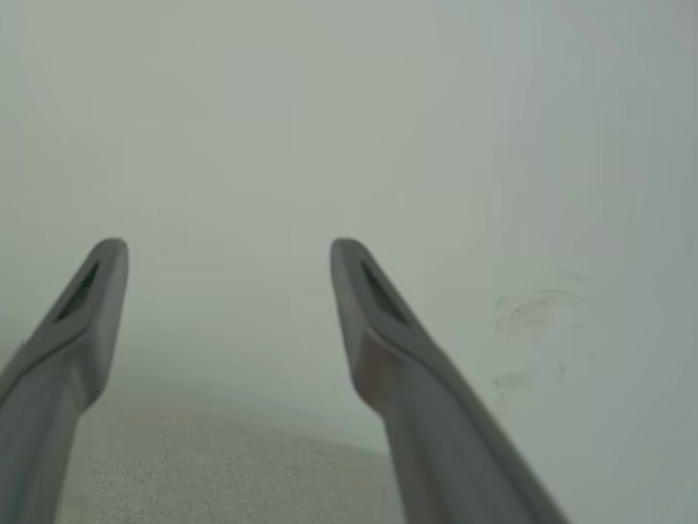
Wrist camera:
Prompt: When you look at this photo, can you tell me which of the two, the point at (93, 78) or the point at (566, 63), is positioned farther away from the camera that took it?
Response: The point at (566, 63)

Prompt: Need depth of the point at (326, 157) from the camera. In mm, please.
Response: 515 mm

Prompt: Which has the lower depth value, the point at (605, 180) or the point at (114, 9)?
Response: The point at (114, 9)

Prompt: Tell me how far into the scene the point at (635, 424) sits, measured from the camera. In mm, please.
Response: 724 mm

